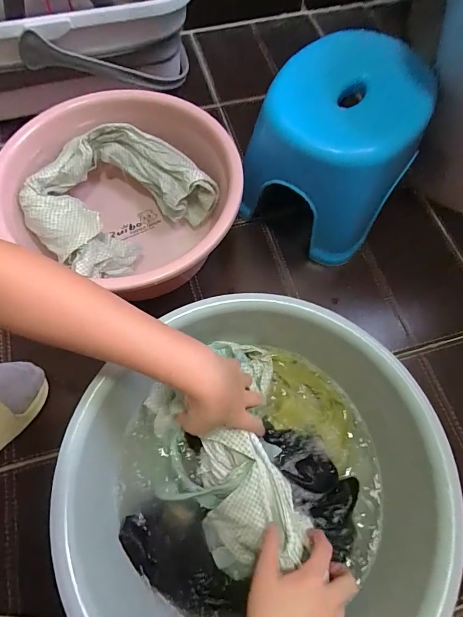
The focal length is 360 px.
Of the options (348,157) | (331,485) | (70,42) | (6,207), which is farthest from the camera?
(70,42)

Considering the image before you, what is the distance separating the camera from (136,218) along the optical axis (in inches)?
22.60

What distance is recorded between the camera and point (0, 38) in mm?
566

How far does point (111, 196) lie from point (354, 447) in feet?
1.696

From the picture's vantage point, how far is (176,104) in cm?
56.1

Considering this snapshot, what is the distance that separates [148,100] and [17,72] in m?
0.260

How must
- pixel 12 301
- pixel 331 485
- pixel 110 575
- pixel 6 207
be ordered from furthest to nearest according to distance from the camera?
pixel 6 207, pixel 331 485, pixel 110 575, pixel 12 301

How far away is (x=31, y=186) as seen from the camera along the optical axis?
524 millimetres

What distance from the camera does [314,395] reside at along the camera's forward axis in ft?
1.562

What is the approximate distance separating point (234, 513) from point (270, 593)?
96 millimetres

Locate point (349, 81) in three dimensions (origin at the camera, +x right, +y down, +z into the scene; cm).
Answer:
(16.9, -32.5, 51.4)

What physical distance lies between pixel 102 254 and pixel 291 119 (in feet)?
1.044

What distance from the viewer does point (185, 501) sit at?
44.0 cm

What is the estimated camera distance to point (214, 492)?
0.423m

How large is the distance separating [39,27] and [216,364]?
0.614m

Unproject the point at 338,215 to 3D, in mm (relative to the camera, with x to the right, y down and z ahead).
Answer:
(166, -145, 556)

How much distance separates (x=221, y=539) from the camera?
411 millimetres

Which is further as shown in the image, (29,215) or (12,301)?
(29,215)

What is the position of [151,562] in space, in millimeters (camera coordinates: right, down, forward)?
(-90, 284, 402)

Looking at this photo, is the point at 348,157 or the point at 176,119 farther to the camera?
the point at 176,119

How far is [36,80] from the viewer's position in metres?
0.648

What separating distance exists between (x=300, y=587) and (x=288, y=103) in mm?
558
